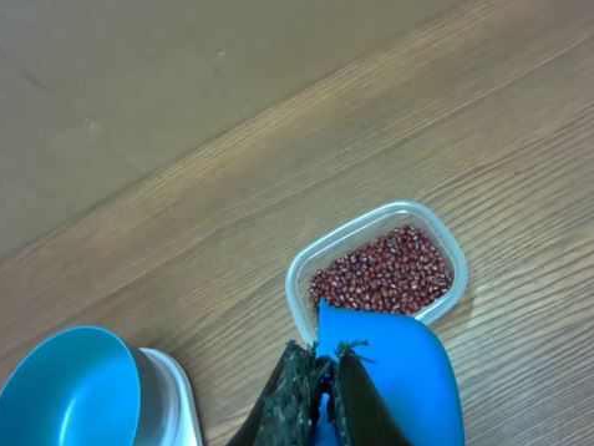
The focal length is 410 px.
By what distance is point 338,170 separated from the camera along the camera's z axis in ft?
1.693

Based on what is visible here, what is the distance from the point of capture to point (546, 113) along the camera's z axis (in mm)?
448

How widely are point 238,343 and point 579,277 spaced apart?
359mm

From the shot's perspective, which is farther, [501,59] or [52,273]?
[52,273]

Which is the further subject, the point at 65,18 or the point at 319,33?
the point at 319,33

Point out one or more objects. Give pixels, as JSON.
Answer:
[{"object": "blue scoop", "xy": [391, 365]}]

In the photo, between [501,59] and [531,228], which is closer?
[531,228]

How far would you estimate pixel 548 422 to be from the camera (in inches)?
12.84

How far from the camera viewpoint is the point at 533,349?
0.353 meters

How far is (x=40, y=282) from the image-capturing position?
2.015 feet

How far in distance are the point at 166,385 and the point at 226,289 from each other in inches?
4.81

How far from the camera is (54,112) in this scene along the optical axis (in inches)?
20.35

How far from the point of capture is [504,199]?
422mm

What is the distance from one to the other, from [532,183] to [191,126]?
1.490ft

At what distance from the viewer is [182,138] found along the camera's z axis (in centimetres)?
60.6

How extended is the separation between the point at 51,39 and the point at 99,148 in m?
0.156

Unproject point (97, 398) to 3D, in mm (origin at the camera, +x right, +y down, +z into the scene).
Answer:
(-210, 185, 445)

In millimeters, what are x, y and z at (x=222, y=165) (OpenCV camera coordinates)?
(-105, -83, 590)
